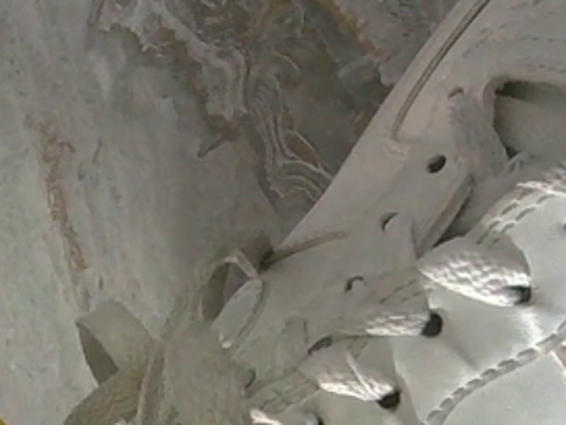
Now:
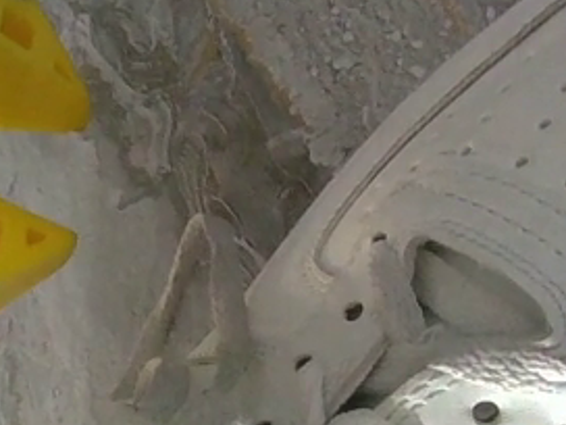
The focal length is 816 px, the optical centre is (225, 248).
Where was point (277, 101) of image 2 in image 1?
[346, 31]
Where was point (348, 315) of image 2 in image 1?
[431, 169]
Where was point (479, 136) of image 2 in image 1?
out of view
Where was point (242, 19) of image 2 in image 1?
out of view
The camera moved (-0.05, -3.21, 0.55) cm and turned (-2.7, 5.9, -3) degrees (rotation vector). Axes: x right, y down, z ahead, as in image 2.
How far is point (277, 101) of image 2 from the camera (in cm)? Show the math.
Same point in image 1: (346, 31)
Lens distortion: small
Without the rotation = (346, 31) rotated by (2.7, -5.9, 3) degrees = (274, -4)
Parallax in y = -4 - 101 = -105 px
Pixels from centre = -4 - 248 = -252 px
Depth = (focal length * move down - pixels from centre * move ahead) / parallax = (816 * (-3.21) - (-252) * 0.55) / (-105) = (-2619.36 - (-138.6)) / (-105) = -2480.76 / (-105) = 23.6 cm
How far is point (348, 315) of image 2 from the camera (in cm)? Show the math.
Same point in image 1: (431, 169)
Lens distortion: small
Without the rotation = (431, 169) rotated by (2.7, -5.9, 3) degrees = (349, 141)
Parallax in y = 141 - 315 = -174 px
Pixels from centre = 141 - 248 = -107 px
Depth = (focal length * move down - pixels from centre * move ahead) / parallax = (816 * (-3.21) - (-107) * 0.55) / (-174) = (-2619.36 - (-58.85)) / (-174) = -2560.51 / (-174) = 14.7 cm
